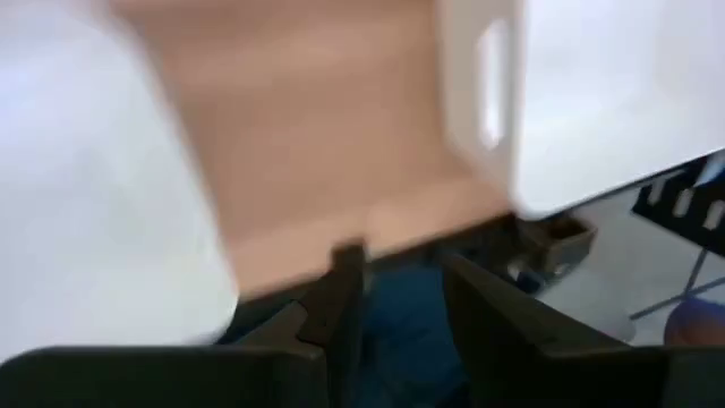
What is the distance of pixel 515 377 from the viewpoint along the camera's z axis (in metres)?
0.063

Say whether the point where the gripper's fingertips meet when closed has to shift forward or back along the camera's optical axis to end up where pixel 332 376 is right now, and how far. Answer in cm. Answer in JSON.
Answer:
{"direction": "back", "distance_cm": 4.0}

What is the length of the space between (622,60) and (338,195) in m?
0.246

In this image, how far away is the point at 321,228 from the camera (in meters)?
0.263

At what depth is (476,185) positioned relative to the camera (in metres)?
0.292

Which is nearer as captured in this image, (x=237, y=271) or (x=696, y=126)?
(x=237, y=271)

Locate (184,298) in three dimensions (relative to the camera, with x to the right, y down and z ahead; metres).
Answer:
(-0.125, 0.063, 0.252)

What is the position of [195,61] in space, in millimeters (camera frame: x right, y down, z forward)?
(-89, -77, 191)

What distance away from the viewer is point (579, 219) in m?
0.293

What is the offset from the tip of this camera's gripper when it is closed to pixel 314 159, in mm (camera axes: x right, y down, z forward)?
(-43, -50, 128)

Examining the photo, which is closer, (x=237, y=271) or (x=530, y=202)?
(x=530, y=202)

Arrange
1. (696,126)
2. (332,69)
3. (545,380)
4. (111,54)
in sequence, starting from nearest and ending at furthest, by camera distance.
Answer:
(545,380)
(111,54)
(332,69)
(696,126)

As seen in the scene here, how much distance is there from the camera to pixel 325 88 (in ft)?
0.720

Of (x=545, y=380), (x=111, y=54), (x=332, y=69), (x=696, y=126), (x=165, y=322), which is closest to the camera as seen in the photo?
(x=545, y=380)

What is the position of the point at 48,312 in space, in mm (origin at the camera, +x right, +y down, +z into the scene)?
(-197, 65, 225)

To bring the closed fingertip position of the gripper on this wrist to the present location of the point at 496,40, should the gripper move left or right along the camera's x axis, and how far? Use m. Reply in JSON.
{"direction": "right", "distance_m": 0.049}

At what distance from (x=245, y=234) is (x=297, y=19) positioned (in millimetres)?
136

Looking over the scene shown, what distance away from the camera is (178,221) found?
0.226 m

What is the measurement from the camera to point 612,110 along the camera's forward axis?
0.304 m

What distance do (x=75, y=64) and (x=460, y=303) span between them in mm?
206

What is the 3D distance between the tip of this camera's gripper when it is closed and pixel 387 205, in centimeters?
16.4

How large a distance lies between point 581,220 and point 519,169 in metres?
0.138

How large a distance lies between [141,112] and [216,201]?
64 millimetres

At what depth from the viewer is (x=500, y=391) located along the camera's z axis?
7.0 cm

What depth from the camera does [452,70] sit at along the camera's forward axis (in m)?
0.215

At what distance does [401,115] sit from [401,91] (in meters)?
0.015

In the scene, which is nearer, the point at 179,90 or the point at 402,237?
the point at 179,90
